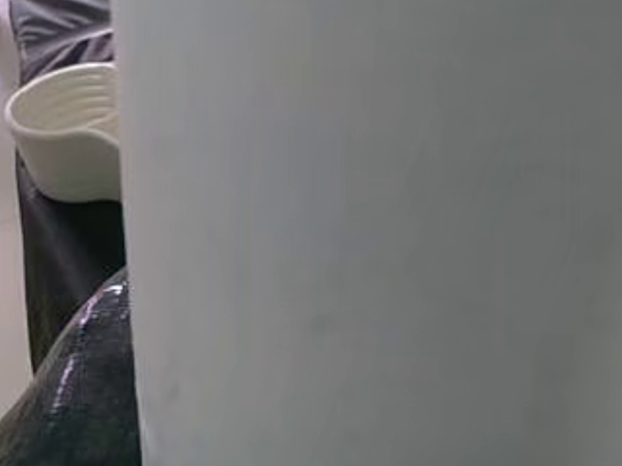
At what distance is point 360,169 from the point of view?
0.174ft

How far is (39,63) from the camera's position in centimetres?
58.1

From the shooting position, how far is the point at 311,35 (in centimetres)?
4.9

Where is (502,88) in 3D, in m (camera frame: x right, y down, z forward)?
(0.012, -0.009, 0.051)

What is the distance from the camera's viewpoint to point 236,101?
53mm

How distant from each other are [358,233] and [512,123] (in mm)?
13

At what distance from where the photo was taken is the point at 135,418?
0.203ft

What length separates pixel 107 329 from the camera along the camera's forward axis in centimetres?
6.9

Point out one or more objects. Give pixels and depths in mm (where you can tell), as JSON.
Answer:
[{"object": "leg", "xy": [428, 127], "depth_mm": 51}, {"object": "white bowl", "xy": [63, 134]}]

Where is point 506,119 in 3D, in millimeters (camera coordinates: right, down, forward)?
(13, -7, 52)

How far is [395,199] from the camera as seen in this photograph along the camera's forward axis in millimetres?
54

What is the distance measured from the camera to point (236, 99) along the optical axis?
0.053m
